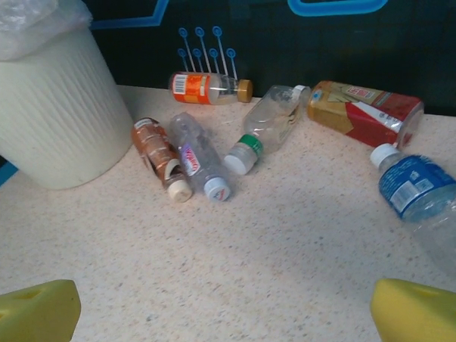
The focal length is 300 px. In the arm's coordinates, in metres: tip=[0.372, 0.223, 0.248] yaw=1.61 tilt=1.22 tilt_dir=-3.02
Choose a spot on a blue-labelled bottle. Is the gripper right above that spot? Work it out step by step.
Blue-labelled bottle: at (419, 190)
Spot straight below the gripper: below the picture
Gap right in the picture ~ 0.162 m
Gap up in the picture ~ 0.160 m
Picture right, in the arm's axes = (cos(yaw), sin(yaw)) = (cos(1.61), sin(1.61)) = (-0.039, 0.999)
Picture up, in the arm's axes = (-sin(yaw), cos(yaw)) = (-0.999, -0.039)
Move = gap right * picture right + gap up * picture up = 0.162 * (-0.039, 0.999) + 0.160 * (-0.999, -0.039) = (-0.166, 0.156) m
New position = tip + move = (0.372, 0.223) + (-0.166, 0.156) = (0.206, 0.379) m
Length of the move = sqrt((-0.166)**2 + 0.156**2) = 0.228 m
Lined up (within 0.02 m)? 0.228 >= 0.02, so no
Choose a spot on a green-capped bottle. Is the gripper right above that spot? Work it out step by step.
Green-capped bottle: at (268, 125)
Spot straight below the gripper: below the picture
Gap right in the picture ~ 0.027 m
Gap up in the picture ~ 0.316 m
Picture right, in the arm's axes = (cos(yaw), sin(yaw)) = (cos(1.61), sin(1.61)) = (-0.039, 0.999)
Picture up, in the arm's axes = (-sin(yaw), cos(yaw)) = (-0.999, -0.039)
Move = gap right * picture right + gap up * picture up = 0.027 * (-0.039, 0.999) + 0.316 * (-0.999, -0.039) = (-0.317, 0.015) m
New position = tip + move = (0.372, 0.223) + (-0.317, 0.015) = (0.055, 0.238) m
Length of the move = sqrt((-0.317)**2 + 0.015**2) = 0.317 m
Lined up (within 0.02 m)? 0.317 >= 0.02, so no
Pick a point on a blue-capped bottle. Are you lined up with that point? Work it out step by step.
Blue-capped bottle: at (197, 160)
Spot straight below the gripper: below the picture
Gap right in the picture ~ -0.076 m
Gap up in the picture ~ 0.267 m
Picture right, in the arm's axes = (cos(yaw), sin(yaw)) = (cos(1.61), sin(1.61)) = (-0.039, 0.999)
Picture up, in the arm's axes = (-sin(yaw), cos(yaw)) = (-0.999, -0.039)
Move = gap right * picture right + gap up * picture up = -0.076 * (-0.039, 0.999) + 0.267 * (-0.999, -0.039) = (-0.264, -0.086) m
New position = tip + move = (0.372, 0.223) + (-0.264, -0.086) = (0.108, 0.137) m
Length of the move = sqrt((-0.264)**2 + (-0.086)**2) = 0.278 m
Lined up (within 0.02 m)? 0.278 >= 0.02, so no
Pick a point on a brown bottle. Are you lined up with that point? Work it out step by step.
Brown bottle: at (156, 151)
Spot straight below the gripper: below the picture
Gap right in the picture ~ -0.143 m
Gap up in the picture ~ 0.306 m
Picture right, in the arm's axes = (cos(yaw), sin(yaw)) = (cos(1.61), sin(1.61)) = (-0.039, 0.999)
Picture up, in the arm's axes = (-sin(yaw), cos(yaw)) = (-0.999, -0.039)
Move = gap right * picture right + gap up * picture up = -0.143 * (-0.039, 0.999) + 0.306 * (-0.999, -0.039) = (-0.300, -0.155) m
New position = tip + move = (0.372, 0.223) + (-0.300, -0.155) = (0.072, 0.068) m
Length of the move = sqrt((-0.300)**2 + (-0.155)**2) = 0.338 m
Lined up (within 0.02 m)? 0.338 >= 0.02, so no
